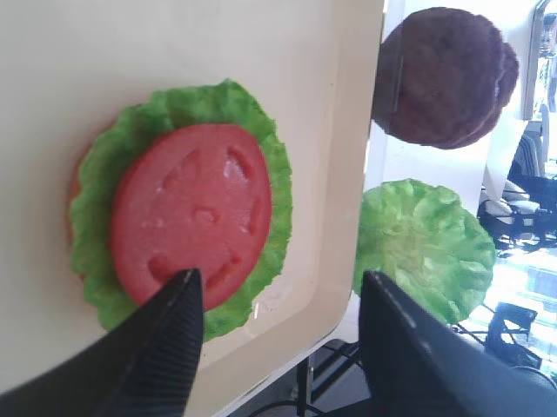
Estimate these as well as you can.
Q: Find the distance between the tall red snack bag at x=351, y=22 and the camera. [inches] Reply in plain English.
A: No tall red snack bag in view, so I can't say.
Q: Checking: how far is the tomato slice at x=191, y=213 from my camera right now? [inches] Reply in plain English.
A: The camera depth at the tomato slice at x=191, y=213 is 6.6 inches.
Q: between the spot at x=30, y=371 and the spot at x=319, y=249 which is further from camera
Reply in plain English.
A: Given the spot at x=30, y=371 and the spot at x=319, y=249, the farther one from the lens is the spot at x=319, y=249.
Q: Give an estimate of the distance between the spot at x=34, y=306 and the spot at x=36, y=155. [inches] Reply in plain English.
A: Going straight from the spot at x=34, y=306 to the spot at x=36, y=155 covers 2.2 inches.
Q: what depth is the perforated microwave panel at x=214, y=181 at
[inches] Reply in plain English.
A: I can't spot any perforated microwave panel.
